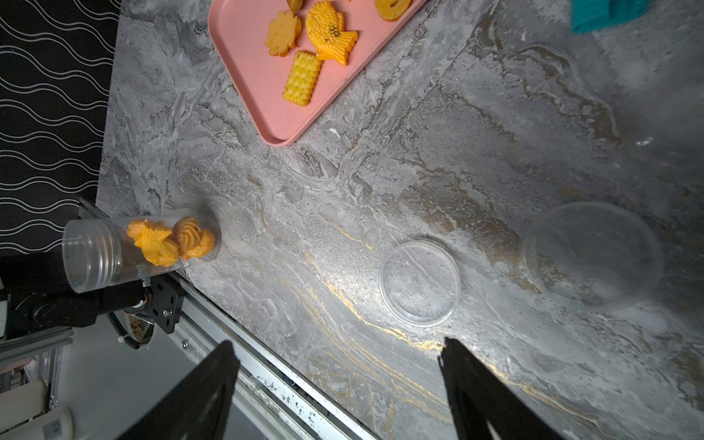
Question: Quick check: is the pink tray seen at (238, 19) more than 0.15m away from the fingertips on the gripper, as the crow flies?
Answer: yes

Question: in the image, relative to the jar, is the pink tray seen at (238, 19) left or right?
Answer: right

